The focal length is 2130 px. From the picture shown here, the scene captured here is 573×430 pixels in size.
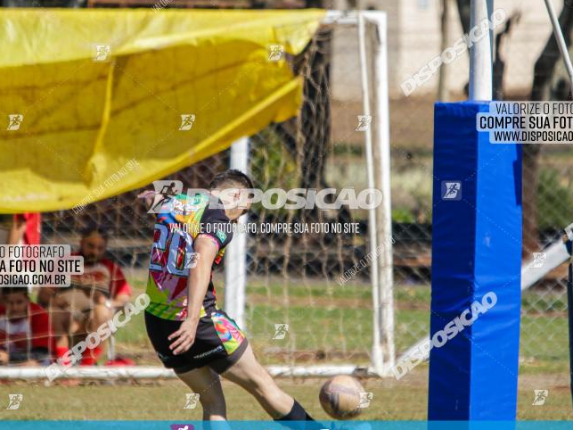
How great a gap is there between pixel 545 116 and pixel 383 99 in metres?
4.27

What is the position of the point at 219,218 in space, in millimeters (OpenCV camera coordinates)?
(-341, 16, 10881)

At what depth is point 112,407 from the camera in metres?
16.1

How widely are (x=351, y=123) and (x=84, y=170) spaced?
17.4 m

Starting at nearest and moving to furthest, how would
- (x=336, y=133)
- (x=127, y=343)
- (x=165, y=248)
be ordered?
(x=165, y=248) < (x=127, y=343) < (x=336, y=133)

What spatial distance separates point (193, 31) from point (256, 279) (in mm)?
5909

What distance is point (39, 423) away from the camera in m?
14.8

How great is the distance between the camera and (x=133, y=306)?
715 inches

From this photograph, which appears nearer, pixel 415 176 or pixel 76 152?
pixel 76 152

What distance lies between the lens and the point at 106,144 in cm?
1696

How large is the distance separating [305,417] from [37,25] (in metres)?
5.99

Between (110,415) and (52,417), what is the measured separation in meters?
0.44

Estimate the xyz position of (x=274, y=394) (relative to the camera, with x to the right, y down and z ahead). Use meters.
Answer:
(-0.06, 0.94, 11.20)

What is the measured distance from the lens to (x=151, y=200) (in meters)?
12.1

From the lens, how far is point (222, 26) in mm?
16794

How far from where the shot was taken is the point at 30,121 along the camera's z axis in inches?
657

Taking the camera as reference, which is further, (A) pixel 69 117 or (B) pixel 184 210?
(A) pixel 69 117

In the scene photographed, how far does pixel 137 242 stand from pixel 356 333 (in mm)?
2712

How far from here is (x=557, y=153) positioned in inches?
1317

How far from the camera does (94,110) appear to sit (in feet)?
55.4

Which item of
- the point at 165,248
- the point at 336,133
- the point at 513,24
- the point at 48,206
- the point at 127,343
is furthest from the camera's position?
the point at 336,133

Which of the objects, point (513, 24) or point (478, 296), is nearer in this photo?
point (478, 296)

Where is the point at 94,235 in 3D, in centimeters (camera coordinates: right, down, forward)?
(-168, 18, 1863)
